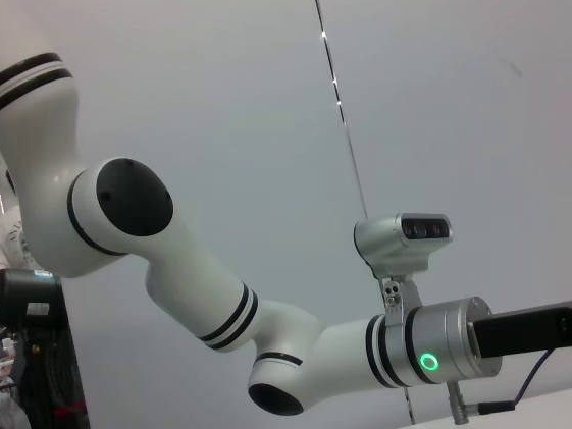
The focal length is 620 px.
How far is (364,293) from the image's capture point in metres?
0.821

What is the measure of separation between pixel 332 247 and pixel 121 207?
42.5cm

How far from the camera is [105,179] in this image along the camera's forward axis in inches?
17.41

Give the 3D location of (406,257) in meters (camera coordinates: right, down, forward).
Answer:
(0.102, 0.036, 0.519)

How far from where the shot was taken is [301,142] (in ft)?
2.746

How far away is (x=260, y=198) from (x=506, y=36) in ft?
1.351

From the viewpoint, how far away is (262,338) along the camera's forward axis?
560 millimetres

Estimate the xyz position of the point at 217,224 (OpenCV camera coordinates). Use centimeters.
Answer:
(-9.1, 1.4, 82.4)

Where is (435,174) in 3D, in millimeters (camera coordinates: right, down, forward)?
(205, -54, 839)

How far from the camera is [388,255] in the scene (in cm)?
51.6

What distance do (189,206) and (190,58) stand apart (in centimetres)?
20.1

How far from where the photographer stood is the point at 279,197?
2.720 feet

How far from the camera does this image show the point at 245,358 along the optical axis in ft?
2.741

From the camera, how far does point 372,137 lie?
84.1 centimetres

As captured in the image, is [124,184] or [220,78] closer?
[124,184]

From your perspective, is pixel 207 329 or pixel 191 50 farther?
pixel 191 50

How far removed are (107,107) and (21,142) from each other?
0.406 metres

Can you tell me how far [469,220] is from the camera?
2.741 feet

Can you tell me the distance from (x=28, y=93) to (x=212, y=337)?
23.5 centimetres

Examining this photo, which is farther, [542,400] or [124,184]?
[542,400]

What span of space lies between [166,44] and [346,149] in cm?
28.1
